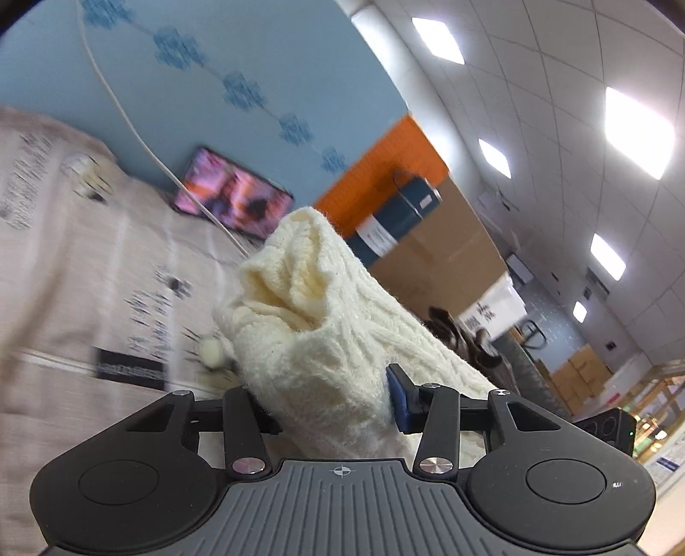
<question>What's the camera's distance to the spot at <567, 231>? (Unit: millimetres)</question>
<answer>~3743 millimetres.</answer>
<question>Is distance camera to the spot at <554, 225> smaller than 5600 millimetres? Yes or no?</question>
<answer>Yes.</answer>
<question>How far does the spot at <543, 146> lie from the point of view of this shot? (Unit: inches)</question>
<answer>~107.4 inches.</answer>
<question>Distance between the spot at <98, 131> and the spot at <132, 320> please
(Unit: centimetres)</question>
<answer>~19.5 centimetres.</answer>
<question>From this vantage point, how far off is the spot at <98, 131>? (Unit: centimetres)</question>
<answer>~20.1 centimetres.</answer>
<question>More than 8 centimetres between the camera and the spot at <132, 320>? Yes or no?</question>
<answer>Yes.</answer>
